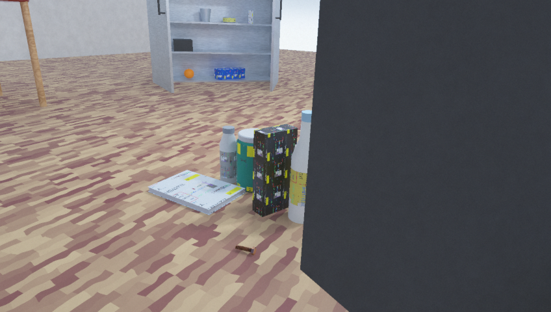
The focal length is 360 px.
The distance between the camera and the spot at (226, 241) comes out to 680 millimetres.
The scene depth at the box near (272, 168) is 745 millimetres.
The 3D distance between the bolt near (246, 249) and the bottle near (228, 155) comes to 307 millimetres.
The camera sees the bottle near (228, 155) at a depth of 894 millimetres.
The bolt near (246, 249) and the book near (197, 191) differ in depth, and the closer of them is the bolt.
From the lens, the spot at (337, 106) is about 317 millimetres away.
